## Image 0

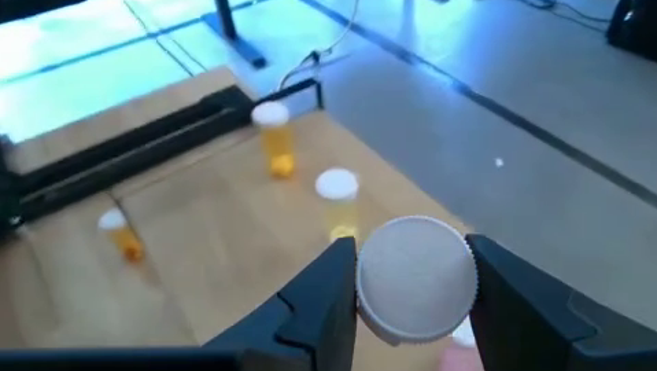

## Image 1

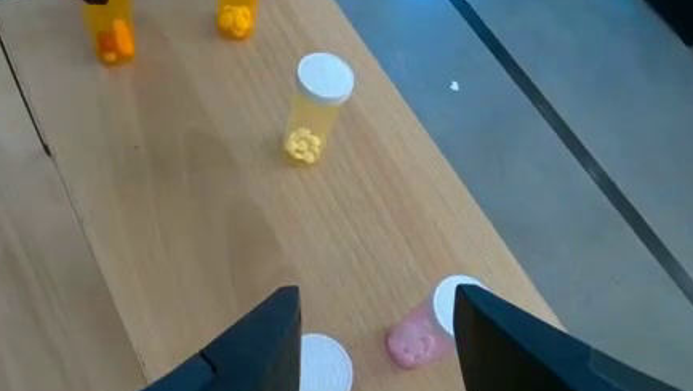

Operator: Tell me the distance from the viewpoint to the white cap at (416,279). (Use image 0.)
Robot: Roughly 0.09 meters from the viewpoint.
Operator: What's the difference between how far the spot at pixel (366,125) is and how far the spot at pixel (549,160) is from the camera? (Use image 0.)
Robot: I'd say 0.26 meters.
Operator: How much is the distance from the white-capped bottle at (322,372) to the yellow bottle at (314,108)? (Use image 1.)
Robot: It's about 0.12 meters.
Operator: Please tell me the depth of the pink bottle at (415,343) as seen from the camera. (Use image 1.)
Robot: Its depth is about 0.23 meters.
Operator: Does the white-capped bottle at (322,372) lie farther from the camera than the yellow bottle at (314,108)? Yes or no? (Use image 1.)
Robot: No
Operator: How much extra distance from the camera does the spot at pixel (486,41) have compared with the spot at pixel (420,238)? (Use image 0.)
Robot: 2.34 meters more distance.
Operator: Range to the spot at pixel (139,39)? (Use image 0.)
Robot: 2.69 meters or so.
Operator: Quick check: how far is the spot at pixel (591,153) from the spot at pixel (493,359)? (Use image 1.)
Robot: Just about 1.90 meters.
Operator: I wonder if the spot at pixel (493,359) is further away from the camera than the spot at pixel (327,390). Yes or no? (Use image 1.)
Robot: No
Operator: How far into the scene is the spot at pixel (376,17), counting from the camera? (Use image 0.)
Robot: Looks like 2.74 meters.
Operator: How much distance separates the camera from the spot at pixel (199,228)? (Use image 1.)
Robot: It's 0.25 meters away.
